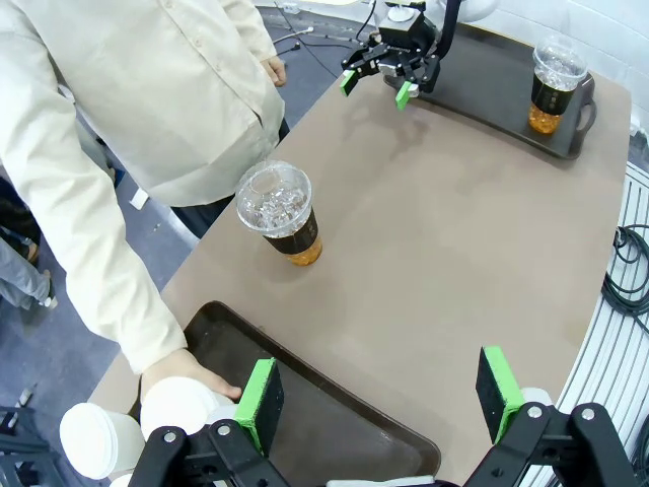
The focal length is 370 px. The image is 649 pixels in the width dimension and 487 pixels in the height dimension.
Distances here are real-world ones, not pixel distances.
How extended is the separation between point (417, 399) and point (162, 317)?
33.6cm

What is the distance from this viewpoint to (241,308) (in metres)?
0.532

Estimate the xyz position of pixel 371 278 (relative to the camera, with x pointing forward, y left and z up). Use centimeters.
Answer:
(51.2, -6.7, -4.2)

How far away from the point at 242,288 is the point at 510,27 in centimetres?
174.5

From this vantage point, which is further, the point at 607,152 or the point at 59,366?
the point at 59,366

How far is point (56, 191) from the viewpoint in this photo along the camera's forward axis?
1.189 ft

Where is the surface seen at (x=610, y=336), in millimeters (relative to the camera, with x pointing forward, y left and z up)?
(514, -527, -161)

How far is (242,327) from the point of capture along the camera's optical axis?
50.6cm

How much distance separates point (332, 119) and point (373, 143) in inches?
4.03

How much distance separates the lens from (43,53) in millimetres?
350

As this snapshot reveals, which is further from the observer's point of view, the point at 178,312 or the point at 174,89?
the point at 178,312

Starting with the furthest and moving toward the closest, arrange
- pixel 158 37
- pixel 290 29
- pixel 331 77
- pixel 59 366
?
1. pixel 290 29
2. pixel 331 77
3. pixel 59 366
4. pixel 158 37

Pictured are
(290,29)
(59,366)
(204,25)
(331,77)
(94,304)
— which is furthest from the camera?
(290,29)

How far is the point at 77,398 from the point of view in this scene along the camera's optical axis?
57.54 inches

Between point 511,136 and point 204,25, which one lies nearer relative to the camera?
point 204,25

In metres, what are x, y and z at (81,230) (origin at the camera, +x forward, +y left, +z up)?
(0.378, 0.293, 0.022)

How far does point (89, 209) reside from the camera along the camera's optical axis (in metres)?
0.387

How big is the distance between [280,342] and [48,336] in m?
1.953

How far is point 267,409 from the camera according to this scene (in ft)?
0.361

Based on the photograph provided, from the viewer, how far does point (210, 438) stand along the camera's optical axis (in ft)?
0.289

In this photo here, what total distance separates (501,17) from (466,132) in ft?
4.444

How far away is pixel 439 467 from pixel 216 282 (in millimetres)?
415

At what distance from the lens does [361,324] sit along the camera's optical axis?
0.488 m
